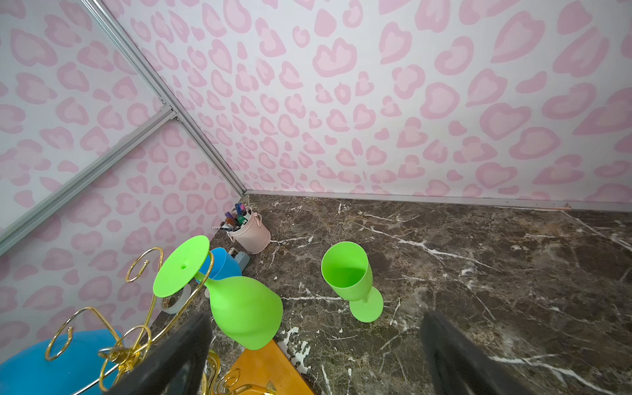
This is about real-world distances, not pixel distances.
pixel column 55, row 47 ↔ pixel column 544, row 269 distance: 116.8 centimeters
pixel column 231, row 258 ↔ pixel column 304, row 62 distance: 45.6 centimeters
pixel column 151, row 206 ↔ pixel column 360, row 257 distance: 71.5 centimeters
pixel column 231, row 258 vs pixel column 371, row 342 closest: pixel column 371, row 342
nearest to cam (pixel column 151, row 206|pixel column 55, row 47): pixel column 55, row 47
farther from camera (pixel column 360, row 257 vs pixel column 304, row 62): pixel column 304, row 62
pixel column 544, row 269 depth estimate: 40.4 centimeters
